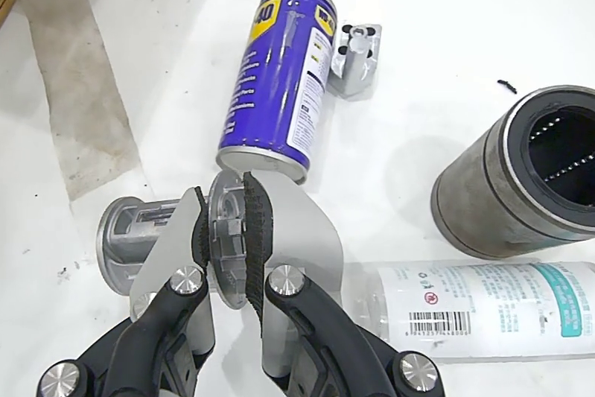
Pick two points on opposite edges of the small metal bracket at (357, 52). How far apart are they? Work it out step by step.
True size ~ 4.1 cm
Endpoints: (347, 99), (364, 24)
Size in the image = sqrt((364 - 347)**2 + (99 - 24)**2) = 77 px
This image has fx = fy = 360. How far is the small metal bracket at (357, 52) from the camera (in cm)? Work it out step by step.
Distance from the camera = focal length * true size / size in the image = 360 * 4.1 / 77 = 19.2 cm
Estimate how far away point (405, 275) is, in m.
0.14
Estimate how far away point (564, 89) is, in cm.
11.6
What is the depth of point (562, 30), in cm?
19.9
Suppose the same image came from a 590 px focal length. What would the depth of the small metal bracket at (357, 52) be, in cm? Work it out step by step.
Distance from the camera = focal length * true size / size in the image = 590 * 4.1 / 77 = 31.4 cm
